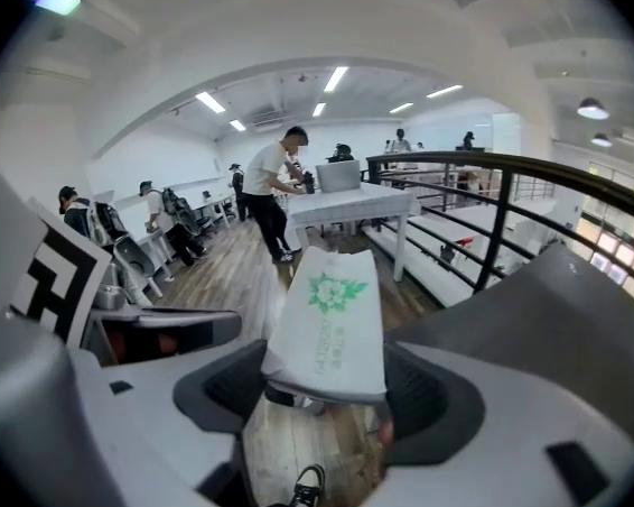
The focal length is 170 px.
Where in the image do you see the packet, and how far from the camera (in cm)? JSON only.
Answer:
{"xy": [329, 320], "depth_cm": 9.7}

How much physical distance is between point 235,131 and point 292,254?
576.4 centimetres

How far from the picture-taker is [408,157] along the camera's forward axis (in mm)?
1112

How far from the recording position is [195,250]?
262.7 cm

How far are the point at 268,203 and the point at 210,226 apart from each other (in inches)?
154.39

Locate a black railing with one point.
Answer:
(500, 218)

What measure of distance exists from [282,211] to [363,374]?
6.510ft

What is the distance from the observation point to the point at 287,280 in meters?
1.684

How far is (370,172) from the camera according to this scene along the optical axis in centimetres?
178.5

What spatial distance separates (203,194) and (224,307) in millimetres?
4463

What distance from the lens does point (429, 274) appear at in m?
1.223

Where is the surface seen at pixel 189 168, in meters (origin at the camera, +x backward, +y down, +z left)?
(-3.798, -2.323, 3.487)

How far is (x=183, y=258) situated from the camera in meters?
2.411

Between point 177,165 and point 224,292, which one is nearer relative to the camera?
point 224,292

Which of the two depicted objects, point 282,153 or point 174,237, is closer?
point 282,153

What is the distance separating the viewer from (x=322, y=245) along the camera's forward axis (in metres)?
2.226

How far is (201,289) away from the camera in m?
1.811

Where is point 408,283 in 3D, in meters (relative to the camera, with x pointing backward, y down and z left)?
(-1.323, 0.252, -0.779)

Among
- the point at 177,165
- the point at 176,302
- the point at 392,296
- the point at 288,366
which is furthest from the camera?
the point at 177,165
